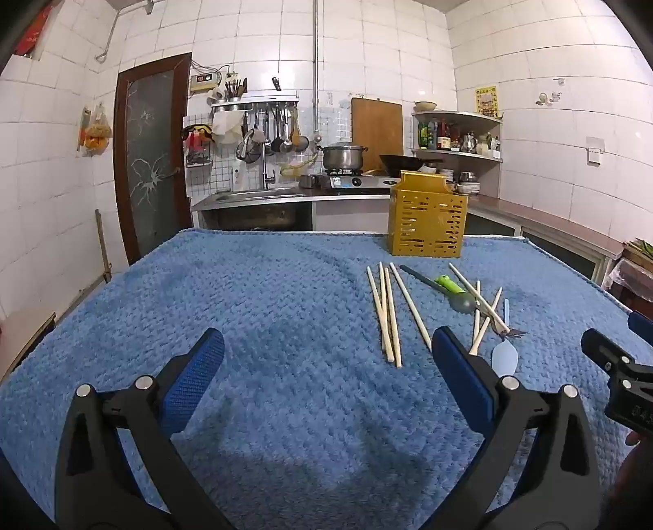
Prompt: please estimate depth for the spot at x=258, y=215
Give it in m. A rough figure will do.
Response: Approximately 1.3 m.

Prompt: Tell me the distance from the viewpoint to the spot at x=523, y=344. Give it in m. A rough figure will do.
Response: Approximately 0.2 m.

Prompt: Guess how far the spot at x=454, y=62 is from the lens. Give it in m. A rough figure will do.
Response: Roughly 1.6 m.

Prompt: Depth of the spot at x=167, y=228 from the viewer? Give it in m. A rough figure will do.
Response: Estimated at 1.6 m.

Prompt: is the spot at x=296, y=124 more distant from the lens than the spot at x=245, y=205
Write 1 for yes and 0 for no.
Response: 1

Prompt: How far away from the viewer does the spot at x=244, y=65 sit? Give it in m. A rough figure will do.
Response: The spot at x=244, y=65 sits about 1.3 m away.

